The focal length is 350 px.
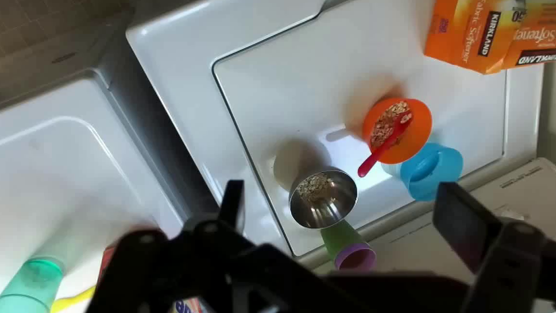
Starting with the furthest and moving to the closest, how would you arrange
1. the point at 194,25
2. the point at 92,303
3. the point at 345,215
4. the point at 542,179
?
1. the point at 542,179
2. the point at 345,215
3. the point at 194,25
4. the point at 92,303

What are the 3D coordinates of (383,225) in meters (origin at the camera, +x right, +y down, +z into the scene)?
(0.225, 0.146, 0.759)

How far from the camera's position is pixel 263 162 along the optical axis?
1.972ft

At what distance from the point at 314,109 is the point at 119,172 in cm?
32.1

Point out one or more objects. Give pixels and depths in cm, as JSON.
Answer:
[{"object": "green cup", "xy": [338, 236], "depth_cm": 68.0}, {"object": "red spoon", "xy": [384, 146], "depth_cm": 62.1}, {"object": "blue bowl", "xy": [438, 173], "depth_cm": 69.6}, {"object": "shiny metal bowl", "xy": [329, 212], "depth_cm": 65.2}]

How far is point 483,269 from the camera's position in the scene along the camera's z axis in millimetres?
90

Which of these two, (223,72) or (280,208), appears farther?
(280,208)

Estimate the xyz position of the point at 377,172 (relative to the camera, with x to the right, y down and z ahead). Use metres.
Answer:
(0.186, 0.030, 0.669)

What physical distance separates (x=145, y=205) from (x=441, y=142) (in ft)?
1.85

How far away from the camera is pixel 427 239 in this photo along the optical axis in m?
0.75

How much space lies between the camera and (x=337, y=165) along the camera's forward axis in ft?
2.10

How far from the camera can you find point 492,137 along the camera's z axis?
0.74 metres

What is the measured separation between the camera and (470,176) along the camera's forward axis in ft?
2.57

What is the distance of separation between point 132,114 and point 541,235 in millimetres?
563

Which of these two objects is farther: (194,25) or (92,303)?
(194,25)

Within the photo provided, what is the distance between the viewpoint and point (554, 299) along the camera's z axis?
117 mm

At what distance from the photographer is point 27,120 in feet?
1.55

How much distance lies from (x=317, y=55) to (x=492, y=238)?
0.46 m
